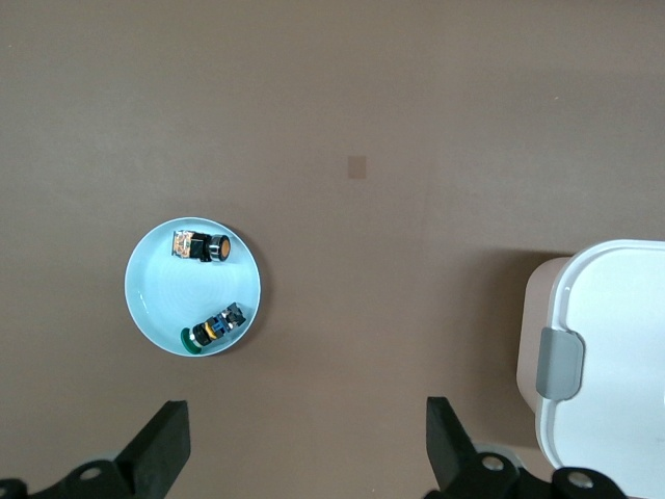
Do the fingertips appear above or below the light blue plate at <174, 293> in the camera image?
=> below
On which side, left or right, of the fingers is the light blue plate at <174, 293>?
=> left
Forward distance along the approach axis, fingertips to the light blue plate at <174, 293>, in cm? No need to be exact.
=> 38
